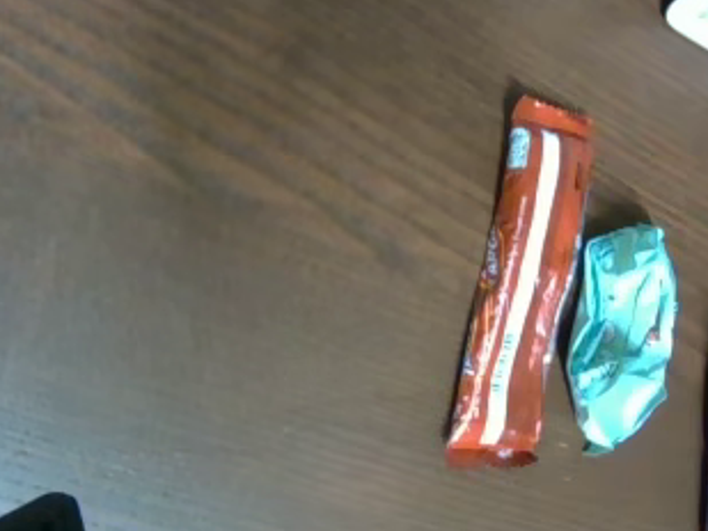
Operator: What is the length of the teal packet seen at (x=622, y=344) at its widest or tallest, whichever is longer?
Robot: approx. 0.114 m
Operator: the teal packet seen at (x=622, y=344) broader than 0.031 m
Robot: yes
